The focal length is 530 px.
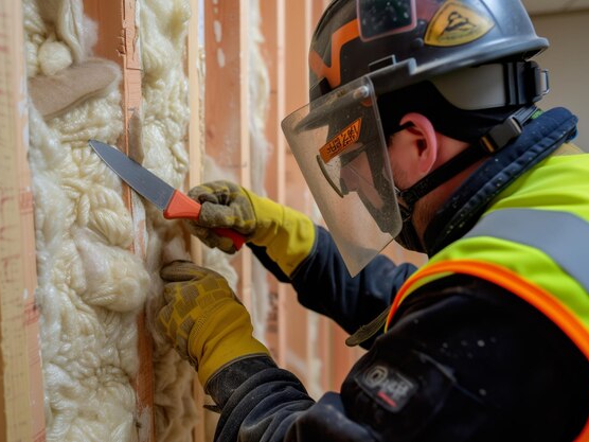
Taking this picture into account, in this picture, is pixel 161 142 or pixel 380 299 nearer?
pixel 161 142

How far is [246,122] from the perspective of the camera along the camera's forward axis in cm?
138

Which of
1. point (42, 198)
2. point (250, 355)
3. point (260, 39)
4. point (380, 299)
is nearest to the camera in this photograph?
point (42, 198)

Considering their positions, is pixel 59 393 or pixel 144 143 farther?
pixel 144 143

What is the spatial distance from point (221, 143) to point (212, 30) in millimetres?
285

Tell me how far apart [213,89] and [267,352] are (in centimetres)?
72

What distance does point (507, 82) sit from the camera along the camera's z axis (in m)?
0.82

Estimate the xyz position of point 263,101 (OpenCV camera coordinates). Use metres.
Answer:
(-0.10, -0.37, 1.66)

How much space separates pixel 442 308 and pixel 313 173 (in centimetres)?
44

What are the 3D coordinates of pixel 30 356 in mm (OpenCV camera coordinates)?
(-363, 186, 739)

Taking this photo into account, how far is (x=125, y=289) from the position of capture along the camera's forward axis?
92 cm

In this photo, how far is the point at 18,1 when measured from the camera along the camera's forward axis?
0.67 metres

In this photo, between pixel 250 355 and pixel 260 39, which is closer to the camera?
pixel 250 355

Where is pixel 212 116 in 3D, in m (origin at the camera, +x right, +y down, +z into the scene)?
(-0.21, -0.27, 1.39)

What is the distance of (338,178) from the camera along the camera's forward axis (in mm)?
951

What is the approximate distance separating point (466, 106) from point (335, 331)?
1.63 metres

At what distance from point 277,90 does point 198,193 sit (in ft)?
2.20

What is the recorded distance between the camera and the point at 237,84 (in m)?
1.35

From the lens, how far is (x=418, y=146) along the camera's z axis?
84 cm

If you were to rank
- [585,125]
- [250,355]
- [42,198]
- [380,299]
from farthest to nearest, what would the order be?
[585,125], [380,299], [250,355], [42,198]

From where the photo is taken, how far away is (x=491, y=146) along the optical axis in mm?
794

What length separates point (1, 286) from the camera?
0.68 metres

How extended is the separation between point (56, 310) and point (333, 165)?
508mm
